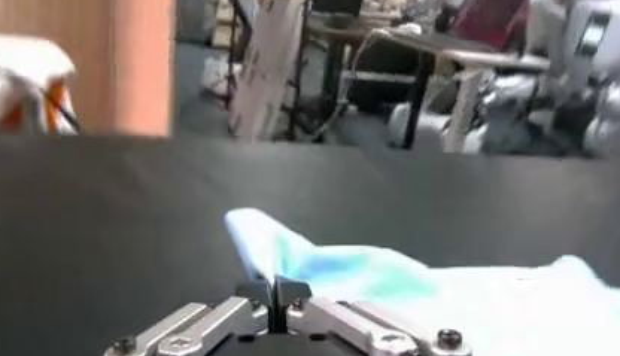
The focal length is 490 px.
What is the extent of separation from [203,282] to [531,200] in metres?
0.381

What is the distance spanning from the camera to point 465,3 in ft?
6.557

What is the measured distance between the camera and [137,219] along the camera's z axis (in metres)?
0.386

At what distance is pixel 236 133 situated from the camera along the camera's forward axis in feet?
9.967

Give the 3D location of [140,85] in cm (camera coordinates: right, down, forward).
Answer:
(-57.0, -31.0, 158.6)

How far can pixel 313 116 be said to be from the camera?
239.5 cm

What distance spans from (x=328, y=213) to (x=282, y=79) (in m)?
2.095

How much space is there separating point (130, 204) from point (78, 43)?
1490 millimetres

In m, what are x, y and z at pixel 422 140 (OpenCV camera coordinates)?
(0.659, -0.223, 3.010)

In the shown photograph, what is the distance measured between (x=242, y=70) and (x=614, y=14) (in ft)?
6.586

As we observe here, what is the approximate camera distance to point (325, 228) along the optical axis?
422mm

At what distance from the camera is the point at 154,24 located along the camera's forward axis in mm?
1414

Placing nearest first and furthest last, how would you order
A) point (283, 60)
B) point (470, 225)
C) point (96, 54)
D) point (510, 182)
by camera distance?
point (470, 225) → point (510, 182) → point (96, 54) → point (283, 60)

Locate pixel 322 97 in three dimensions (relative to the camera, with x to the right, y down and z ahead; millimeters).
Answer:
(53, -382, 2342)

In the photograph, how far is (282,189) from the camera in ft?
1.574

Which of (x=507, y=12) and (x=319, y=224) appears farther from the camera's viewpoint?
(x=507, y=12)

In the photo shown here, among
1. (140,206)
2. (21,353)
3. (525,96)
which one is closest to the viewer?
(21,353)

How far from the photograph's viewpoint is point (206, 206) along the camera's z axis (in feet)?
1.393

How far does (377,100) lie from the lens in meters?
4.033

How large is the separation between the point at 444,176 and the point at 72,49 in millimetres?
1518

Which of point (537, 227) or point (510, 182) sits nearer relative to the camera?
point (537, 227)

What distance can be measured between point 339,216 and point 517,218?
18.4 centimetres

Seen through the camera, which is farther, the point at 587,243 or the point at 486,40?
the point at 486,40
